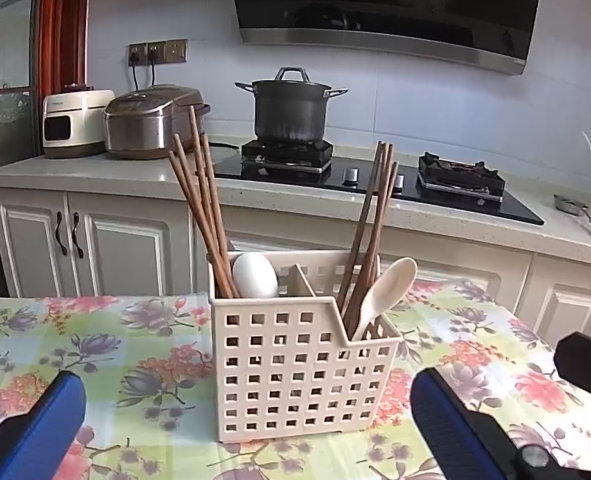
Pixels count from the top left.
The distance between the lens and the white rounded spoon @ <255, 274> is 31.6 centimeters.
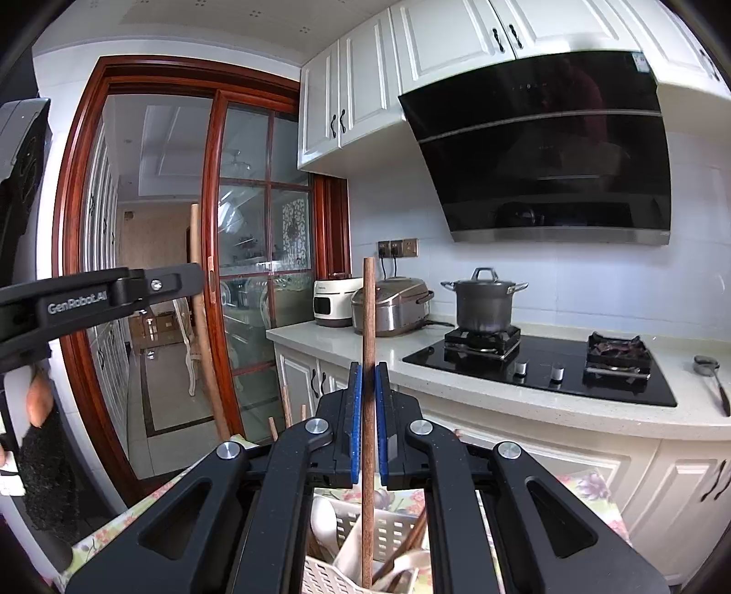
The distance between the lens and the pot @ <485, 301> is 79.8 centimeters.
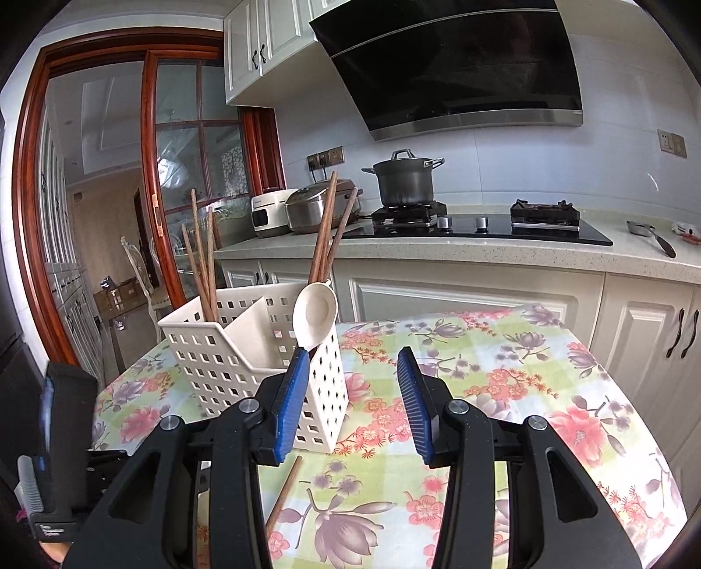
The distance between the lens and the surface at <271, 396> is 8.8 centimeters.
